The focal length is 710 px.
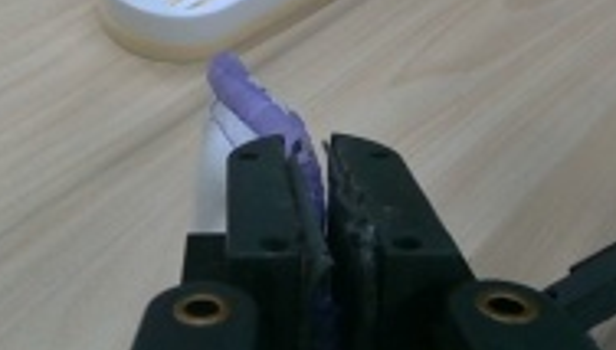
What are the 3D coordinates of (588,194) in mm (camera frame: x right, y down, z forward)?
(106, 7, 279)

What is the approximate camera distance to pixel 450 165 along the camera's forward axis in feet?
0.908

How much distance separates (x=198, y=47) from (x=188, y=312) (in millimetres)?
221

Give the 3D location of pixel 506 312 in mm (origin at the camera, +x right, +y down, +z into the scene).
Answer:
(20, 14, 74)

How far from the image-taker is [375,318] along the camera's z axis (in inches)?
3.17

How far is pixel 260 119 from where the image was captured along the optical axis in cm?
15.0

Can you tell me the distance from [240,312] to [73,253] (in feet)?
0.559

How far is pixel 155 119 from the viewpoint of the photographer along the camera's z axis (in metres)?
0.266

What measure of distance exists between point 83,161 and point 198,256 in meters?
0.171

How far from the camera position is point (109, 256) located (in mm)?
227

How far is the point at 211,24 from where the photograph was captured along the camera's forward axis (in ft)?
0.902

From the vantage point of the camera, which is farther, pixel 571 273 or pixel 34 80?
pixel 34 80

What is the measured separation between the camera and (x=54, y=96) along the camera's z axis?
10.41 inches

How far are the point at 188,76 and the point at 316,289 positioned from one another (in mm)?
210

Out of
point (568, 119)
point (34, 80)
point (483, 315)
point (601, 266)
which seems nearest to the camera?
point (483, 315)

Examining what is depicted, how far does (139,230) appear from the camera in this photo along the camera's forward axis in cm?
23.6

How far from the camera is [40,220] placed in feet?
0.759

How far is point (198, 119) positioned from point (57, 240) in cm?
7.2

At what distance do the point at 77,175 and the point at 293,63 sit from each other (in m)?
0.102

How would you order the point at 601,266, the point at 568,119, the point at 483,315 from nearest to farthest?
1. the point at 483,315
2. the point at 601,266
3. the point at 568,119

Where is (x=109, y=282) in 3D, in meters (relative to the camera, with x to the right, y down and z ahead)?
(-0.063, 0.034, 0.222)

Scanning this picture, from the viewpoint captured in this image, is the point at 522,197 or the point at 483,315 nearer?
the point at 483,315

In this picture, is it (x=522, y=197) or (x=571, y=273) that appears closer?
(x=571, y=273)
